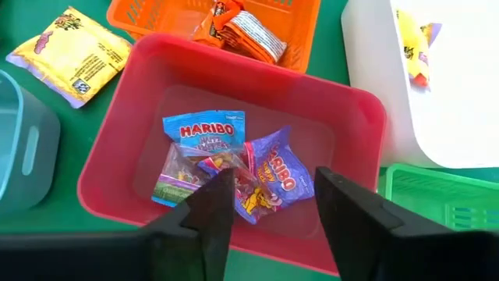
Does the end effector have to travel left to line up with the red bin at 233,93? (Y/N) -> Y
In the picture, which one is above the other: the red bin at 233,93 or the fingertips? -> The red bin at 233,93
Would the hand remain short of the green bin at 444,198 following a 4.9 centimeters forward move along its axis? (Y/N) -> Y
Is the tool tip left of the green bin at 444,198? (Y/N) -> Y
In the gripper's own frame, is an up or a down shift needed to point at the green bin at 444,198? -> Down
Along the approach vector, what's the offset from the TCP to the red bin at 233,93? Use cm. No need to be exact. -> Roughly 13 centimeters
